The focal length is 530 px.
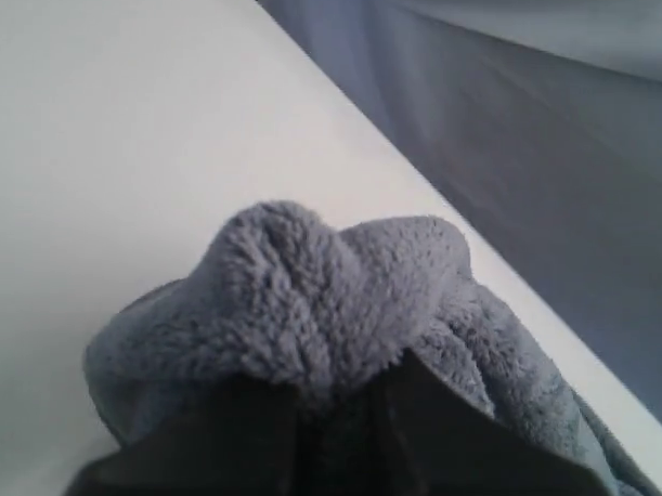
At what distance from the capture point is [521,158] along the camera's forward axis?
2.876 feet

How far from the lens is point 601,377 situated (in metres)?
0.40

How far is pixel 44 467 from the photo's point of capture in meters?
0.31

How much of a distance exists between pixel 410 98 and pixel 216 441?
3.362 feet

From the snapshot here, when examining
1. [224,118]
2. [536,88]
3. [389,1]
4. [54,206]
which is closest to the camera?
[54,206]

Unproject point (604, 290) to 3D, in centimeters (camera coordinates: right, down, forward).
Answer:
(43.2, 6.7, 86.0)

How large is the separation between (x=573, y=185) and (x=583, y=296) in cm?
19.4

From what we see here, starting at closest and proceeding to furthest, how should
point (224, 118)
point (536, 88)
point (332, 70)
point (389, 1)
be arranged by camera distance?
point (224, 118), point (536, 88), point (389, 1), point (332, 70)

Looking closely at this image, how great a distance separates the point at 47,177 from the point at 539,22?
0.67 meters

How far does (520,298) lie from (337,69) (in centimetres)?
85.3

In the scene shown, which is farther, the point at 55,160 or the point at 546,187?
the point at 546,187

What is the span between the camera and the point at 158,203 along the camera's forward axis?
0.42m

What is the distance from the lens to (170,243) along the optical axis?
403 mm

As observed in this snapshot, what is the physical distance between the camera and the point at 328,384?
3.50 inches

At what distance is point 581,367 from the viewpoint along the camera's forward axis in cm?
40.2

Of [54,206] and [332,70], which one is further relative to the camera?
[332,70]

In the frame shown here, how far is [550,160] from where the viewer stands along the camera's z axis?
2.741ft

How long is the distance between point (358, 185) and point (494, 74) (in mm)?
505

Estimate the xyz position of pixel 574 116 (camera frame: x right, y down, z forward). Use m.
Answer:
(0.352, -0.190, 0.772)

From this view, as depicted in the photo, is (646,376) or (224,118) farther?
(646,376)

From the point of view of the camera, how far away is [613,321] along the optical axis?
0.87 metres

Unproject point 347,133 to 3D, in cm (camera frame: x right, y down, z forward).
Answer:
(1.5, -10.7, 49.7)

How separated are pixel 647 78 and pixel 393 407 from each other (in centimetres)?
74.8
